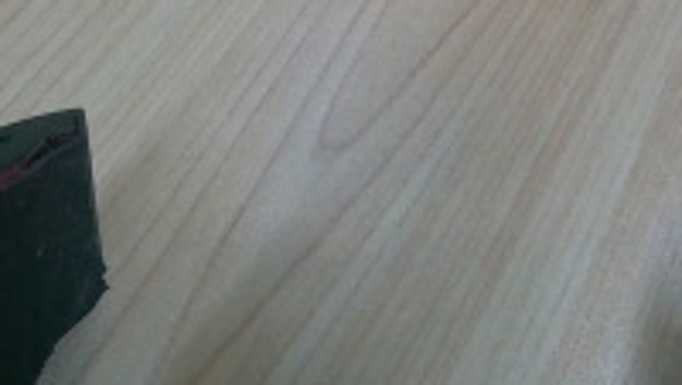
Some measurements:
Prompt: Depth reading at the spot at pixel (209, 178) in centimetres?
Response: 12.7 centimeters

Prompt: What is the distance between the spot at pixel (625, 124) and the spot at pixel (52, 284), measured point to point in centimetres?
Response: 9.2 centimeters

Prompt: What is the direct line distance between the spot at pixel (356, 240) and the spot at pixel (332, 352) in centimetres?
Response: 1.8 centimeters

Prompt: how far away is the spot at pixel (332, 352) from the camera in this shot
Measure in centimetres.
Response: 11.1 centimeters

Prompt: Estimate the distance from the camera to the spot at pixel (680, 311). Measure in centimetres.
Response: 10.8 centimeters

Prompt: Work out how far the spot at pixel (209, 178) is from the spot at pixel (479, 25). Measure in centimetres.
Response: 5.7 centimeters

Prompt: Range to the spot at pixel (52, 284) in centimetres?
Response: 8.5 centimeters

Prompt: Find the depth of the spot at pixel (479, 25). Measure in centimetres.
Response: 13.7 centimeters

